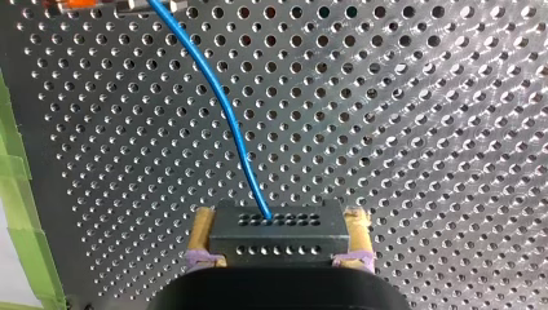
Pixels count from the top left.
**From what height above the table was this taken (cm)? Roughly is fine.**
31 centimeters

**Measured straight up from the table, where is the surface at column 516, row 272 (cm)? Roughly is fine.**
0 centimeters

